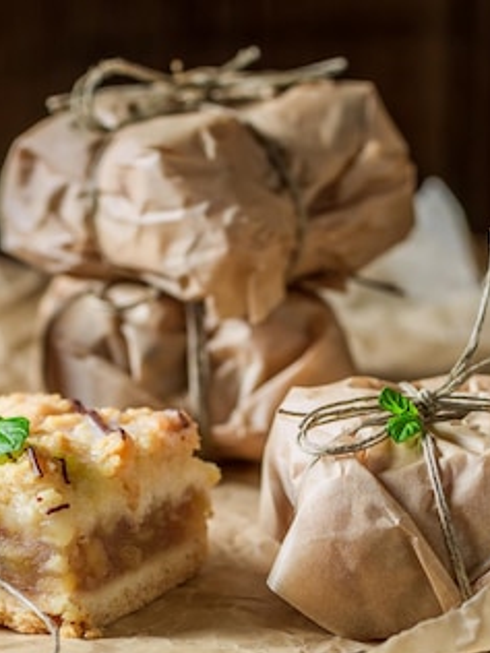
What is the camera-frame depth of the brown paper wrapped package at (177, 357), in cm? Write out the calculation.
Edges: (38, 350), (355, 371)
Physical size parallel to the image plane: about 8.4 cm
Apparent size = sqrt((355 - 38)^2 + (371 - 350)^2) = 318 px
Focal length: about 3080 px
Depth = focal length * physical size / apparent size = 3080 * 8.4 / 318 = 81.4 cm
